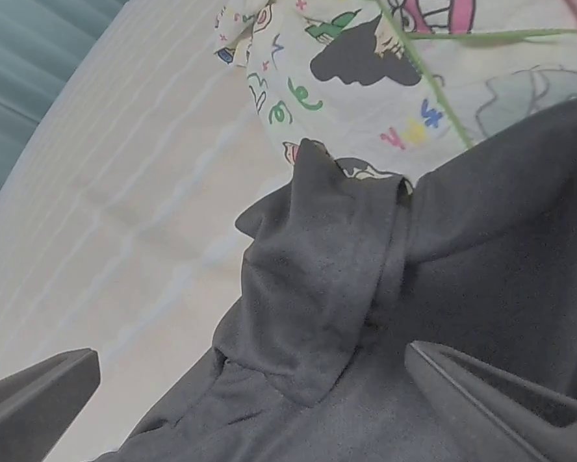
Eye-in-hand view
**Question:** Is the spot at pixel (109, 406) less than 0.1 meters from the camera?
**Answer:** No

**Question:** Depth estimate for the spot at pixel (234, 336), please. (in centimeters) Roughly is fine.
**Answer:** 17 centimeters

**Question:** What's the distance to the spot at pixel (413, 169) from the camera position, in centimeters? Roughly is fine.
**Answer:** 14 centimeters

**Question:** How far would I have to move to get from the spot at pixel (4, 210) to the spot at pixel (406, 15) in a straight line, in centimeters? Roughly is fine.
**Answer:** 109 centimeters

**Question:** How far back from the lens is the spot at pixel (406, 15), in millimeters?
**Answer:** 126 millimeters

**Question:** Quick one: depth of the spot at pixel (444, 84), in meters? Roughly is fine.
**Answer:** 0.12 meters

